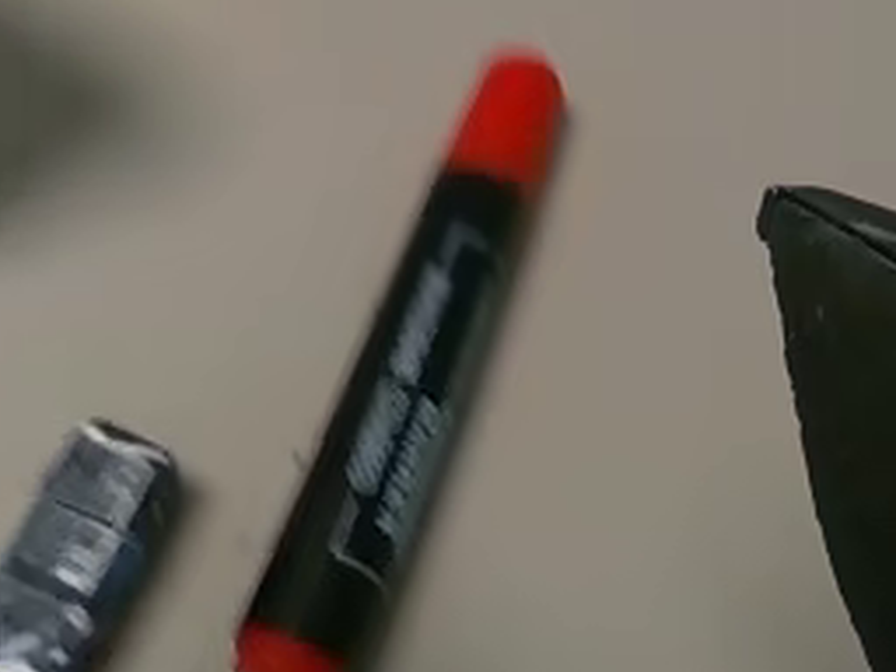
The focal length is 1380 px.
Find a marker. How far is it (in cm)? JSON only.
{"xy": [316, 617], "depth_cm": 19.6}
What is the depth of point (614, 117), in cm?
26.3
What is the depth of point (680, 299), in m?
0.239
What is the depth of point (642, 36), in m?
0.275
